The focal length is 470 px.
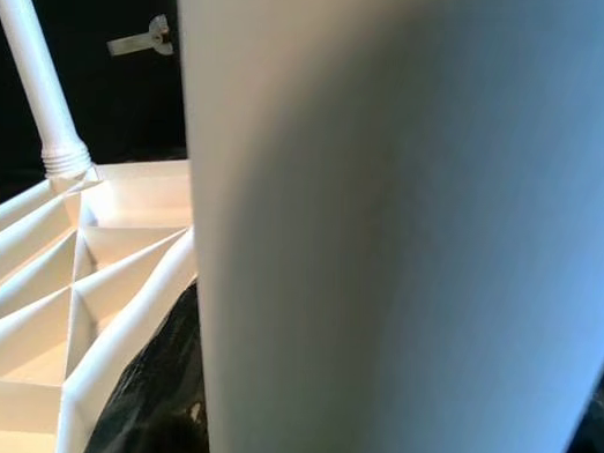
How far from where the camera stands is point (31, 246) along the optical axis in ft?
1.291

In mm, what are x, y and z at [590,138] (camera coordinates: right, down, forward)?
(29, -9, 46)

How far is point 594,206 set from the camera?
1.91 inches

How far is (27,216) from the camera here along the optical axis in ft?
1.392

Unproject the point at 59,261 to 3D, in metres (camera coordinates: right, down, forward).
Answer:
(-0.186, 0.027, 0.351)

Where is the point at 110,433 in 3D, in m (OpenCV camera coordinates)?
(-0.025, 0.027, 0.060)

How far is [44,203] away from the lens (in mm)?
453

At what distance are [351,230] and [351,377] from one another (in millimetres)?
18

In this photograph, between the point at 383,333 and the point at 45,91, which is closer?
the point at 383,333

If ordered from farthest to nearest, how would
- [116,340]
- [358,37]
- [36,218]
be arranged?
1. [36,218]
2. [116,340]
3. [358,37]

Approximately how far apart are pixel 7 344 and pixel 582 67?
30.7cm

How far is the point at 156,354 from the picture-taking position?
0.228ft

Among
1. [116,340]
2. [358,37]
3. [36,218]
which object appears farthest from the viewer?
[36,218]

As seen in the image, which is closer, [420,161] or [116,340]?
[420,161]

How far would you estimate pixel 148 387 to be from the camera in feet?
0.212

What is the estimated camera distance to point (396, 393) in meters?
0.055

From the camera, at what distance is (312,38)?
0.045 m

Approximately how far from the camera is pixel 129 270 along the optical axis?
0.320m

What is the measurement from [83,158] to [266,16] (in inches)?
21.94

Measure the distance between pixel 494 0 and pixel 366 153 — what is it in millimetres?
18

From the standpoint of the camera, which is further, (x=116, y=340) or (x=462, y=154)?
(x=116, y=340)

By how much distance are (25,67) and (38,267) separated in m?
0.271
